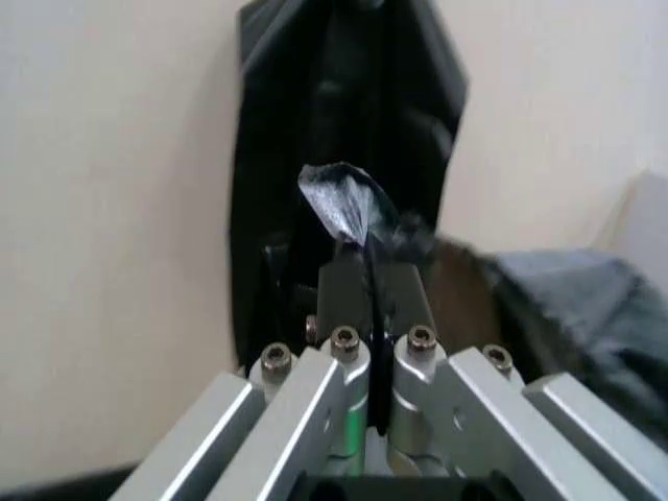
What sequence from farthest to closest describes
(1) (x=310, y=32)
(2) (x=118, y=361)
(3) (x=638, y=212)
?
(3) (x=638, y=212) > (2) (x=118, y=361) > (1) (x=310, y=32)

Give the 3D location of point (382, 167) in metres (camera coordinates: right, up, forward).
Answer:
(0.057, 0.075, 0.395)

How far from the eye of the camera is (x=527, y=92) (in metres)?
0.499

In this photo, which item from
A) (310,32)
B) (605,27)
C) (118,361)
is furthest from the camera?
(605,27)

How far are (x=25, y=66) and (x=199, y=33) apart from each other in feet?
0.491

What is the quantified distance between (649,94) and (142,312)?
2.769ft

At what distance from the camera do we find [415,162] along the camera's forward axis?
365mm

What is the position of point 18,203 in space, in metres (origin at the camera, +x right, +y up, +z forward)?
(-0.305, 0.036, 0.322)

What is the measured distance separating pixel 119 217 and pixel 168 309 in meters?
0.098

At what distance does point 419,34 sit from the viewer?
0.345 m

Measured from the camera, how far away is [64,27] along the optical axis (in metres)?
0.297

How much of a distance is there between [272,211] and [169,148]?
4.72 inches

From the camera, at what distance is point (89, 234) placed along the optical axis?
1.156 ft

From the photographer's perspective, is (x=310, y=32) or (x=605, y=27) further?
(x=605, y=27)

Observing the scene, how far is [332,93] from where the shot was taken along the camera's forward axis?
1.165ft

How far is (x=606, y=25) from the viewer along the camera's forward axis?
0.514 m

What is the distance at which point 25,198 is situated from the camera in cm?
32.3

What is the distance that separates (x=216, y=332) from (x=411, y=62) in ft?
1.110

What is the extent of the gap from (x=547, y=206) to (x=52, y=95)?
0.693 meters

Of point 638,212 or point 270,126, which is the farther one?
point 638,212

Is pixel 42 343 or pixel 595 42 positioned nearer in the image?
pixel 42 343

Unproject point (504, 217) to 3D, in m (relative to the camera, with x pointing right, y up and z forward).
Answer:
(0.283, 0.044, 0.560)

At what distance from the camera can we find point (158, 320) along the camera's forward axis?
16.03 inches
